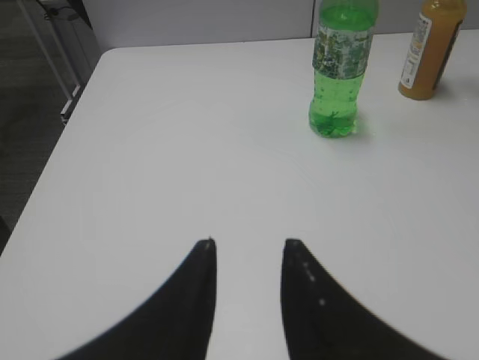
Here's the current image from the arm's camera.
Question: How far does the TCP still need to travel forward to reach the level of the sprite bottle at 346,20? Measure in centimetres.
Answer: Approx. 29.0 cm.

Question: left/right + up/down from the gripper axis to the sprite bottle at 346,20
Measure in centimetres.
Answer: Aligning the claw with the sprite bottle at 346,20 in the gripper frame takes 9.9 cm to the right and 8.2 cm up.

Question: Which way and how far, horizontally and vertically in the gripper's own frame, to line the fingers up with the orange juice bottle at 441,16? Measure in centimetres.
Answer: The in-plane displacement from the gripper axis to the orange juice bottle at 441,16 amounts to 22.9 cm to the right and 8.8 cm up.

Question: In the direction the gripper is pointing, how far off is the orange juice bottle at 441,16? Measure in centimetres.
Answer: Roughly 36.6 cm.

